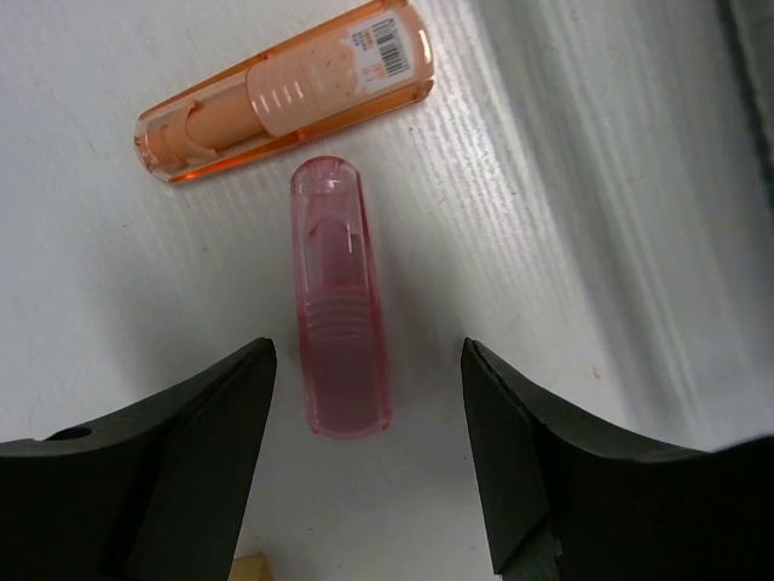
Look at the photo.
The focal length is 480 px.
Along where the gripper points, the separation between its tips and the pink marker is 6 millimetres.
Relative to the jaws, the side-to-side position of the pink marker is 9 millimetres left.
